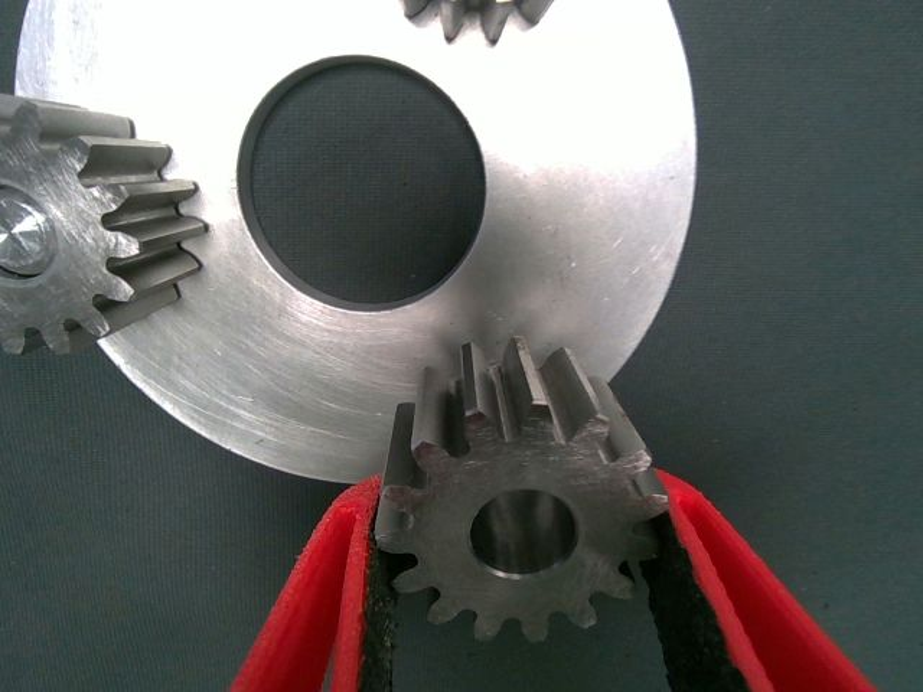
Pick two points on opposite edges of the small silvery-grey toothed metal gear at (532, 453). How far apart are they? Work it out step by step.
True span ~ 4.6 cm
Edges: (498, 630), (552, 355)
Span in the image = sqrt((552 - 498)**2 + (630 - 355)**2) = 280 px
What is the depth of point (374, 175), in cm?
11.6
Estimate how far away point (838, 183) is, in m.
0.120
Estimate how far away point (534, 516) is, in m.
0.086
